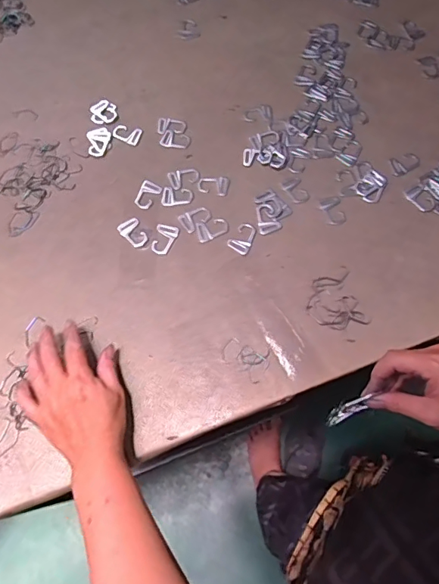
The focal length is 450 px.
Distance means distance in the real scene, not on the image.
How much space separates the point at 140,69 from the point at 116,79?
42 mm

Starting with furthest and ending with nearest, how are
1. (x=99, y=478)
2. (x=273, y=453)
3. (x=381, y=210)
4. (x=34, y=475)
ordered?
(x=273, y=453) → (x=381, y=210) → (x=34, y=475) → (x=99, y=478)

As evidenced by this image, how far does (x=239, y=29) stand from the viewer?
72.0cm

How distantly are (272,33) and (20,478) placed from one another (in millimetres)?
722

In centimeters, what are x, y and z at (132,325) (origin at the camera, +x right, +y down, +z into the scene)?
(-10.6, 3.8, 57.5)

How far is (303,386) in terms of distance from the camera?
1.768 feet

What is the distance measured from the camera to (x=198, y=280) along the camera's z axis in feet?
1.926

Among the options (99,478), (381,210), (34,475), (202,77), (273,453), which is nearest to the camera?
(99,478)

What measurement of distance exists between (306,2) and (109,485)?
77.4cm

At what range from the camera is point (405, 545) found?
306 millimetres

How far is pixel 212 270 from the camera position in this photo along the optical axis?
0.588 m

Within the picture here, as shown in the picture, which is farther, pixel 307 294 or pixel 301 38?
pixel 301 38

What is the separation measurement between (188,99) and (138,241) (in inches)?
9.89

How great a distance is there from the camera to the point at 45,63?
73.1cm

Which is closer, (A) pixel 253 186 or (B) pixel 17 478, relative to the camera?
(B) pixel 17 478

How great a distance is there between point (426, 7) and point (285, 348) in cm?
65.2

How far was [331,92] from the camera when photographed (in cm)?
66.4

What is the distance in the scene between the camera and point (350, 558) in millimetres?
342

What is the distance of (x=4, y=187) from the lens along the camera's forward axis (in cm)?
64.9

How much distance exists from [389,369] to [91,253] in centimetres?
39.6

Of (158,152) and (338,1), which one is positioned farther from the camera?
(338,1)

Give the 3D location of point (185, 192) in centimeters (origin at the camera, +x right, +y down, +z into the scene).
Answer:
(-4.7, -14.1, 62.7)

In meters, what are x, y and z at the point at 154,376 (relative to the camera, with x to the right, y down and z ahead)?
(-0.074, 0.095, 0.552)
